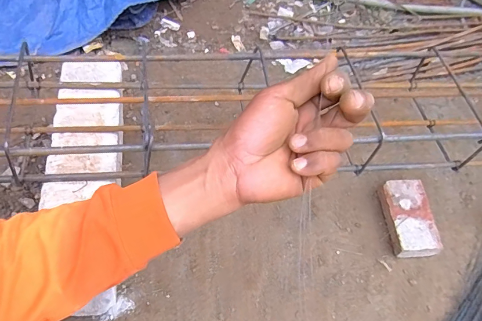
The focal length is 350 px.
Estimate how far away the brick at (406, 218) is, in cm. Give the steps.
Opposite edges: (400, 179), (421, 257)
Real span ≈ 16.7 cm
Apparent span = √((421 - 400)² + (257 - 179)²) = 81 px
Distance from the camera = focal length · real span / apparent span = 350 · 16.7 / 81 = 72.2 cm
